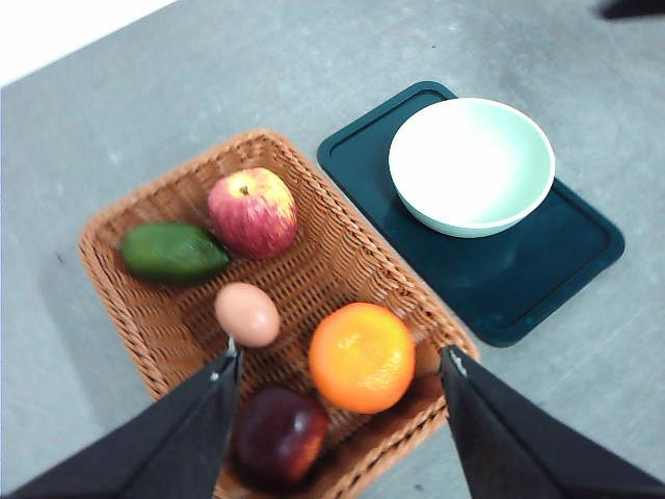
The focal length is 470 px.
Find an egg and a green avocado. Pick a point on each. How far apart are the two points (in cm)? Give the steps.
Egg: pixel (247, 316), depth ≈ 36.1 cm
Green avocado: pixel (179, 254), depth ≈ 38.0 cm
Offset across the image ≈ 7.6 cm
Depth offset = 38.0 − 36.1 = 1.9 cm
Straight-line distance = √(offset across the image² + depth offset²) = √(7.6² + 1.9²) = 7.8 cm
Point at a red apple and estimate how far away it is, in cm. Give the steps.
Location: (250, 203)
Edge pixels: (236, 173), (272, 256)
Span in the image = √((272 − 236)² + (256 − 173)²) = 90 px
Real span ≈ 7.6 cm
Depth = focal length × real span ÷ span in the image = 470 × 7.6 ÷ 90 = 39.7 cm
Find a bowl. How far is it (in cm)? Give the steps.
Location: (472, 161)
Edge pixels: (402, 200), (541, 130)
Span in the image = √((541 − 402)² + (200 − 130)²) = 156 px
Real span ≈ 13.9 cm
Depth = focal length × real span ÷ span in the image = 470 × 13.9 ÷ 156 = 41.9 cm
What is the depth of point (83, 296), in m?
0.435
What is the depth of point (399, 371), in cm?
32.1
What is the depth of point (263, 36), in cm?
59.0
